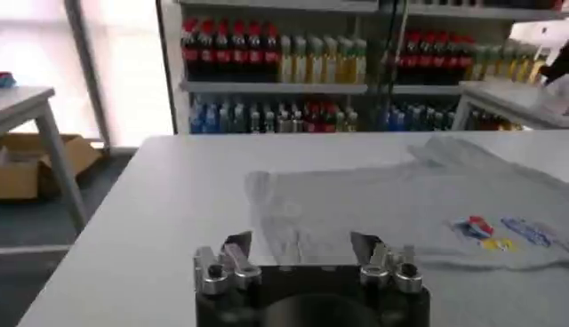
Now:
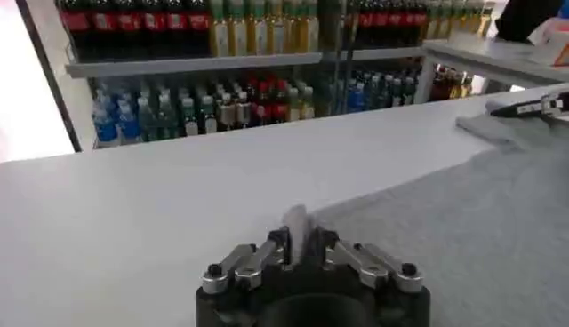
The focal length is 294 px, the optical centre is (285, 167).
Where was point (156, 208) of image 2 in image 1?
[220, 159]
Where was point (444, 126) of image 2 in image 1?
[403, 145]
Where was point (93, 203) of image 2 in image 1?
[194, 154]
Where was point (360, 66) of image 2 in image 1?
[405, 99]
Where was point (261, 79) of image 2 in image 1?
[315, 103]
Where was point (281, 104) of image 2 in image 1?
[329, 124]
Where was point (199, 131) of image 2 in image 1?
hidden
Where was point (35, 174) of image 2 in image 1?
[171, 139]
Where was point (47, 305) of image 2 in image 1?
[178, 180]
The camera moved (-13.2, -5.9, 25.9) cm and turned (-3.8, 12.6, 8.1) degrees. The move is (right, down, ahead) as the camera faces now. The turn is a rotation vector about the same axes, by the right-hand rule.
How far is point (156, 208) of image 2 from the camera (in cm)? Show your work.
Same point in image 1: (220, 159)
Lens distortion: small
Corrected for the turn = (220, 159) rotated by (3.8, -12.6, -8.1) degrees = (145, 153)
Disparity in y = 153 − 208 = -55 px
Pixels from centre = 153 − 167 = -14 px
Depth = (focal length × move down − pixels from centre × move ahead) ÷ disparity = (294 × (-5.9) − (-14) × 25.9) ÷ (-55) = (-1734.6 − (-362.6)) ÷ (-55) = -1372 ÷ (-55) = 24.9 cm
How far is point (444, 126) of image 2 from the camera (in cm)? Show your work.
Same point in image 1: (403, 145)
Lens distortion: small
Corrected for the turn = (403, 145) rotated by (3.8, -12.6, -8.1) degrees = (329, 116)
Disparity in x = 329 − 444 = -115 px
Pixels from centre = 329 − 285 = 44 px
Depth = (focal length × move right − pixels from centre × move ahead) ÷ disparity = (294 × (-13.2) − 44 × 25.9) ÷ (-115) = (-3880.8 − 1139.6) ÷ (-115) = -5020.4 ÷ (-115) = 43.7 cm
